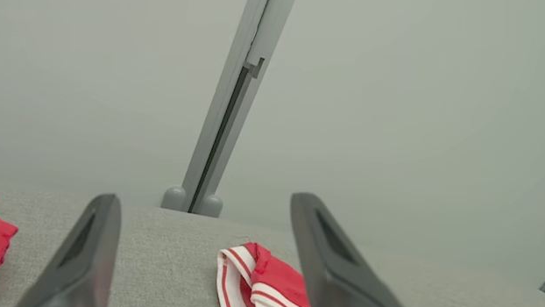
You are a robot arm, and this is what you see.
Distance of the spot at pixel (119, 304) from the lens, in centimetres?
It's about 26.8 cm away.
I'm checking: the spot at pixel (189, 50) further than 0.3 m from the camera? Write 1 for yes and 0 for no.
1
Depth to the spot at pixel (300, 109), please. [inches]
Its depth is about 30.2 in.
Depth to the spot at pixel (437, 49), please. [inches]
That's 31.7 in.
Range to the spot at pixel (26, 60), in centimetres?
58.8 cm from the camera.
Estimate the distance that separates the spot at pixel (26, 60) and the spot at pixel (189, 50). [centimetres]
24.0 cm or so.
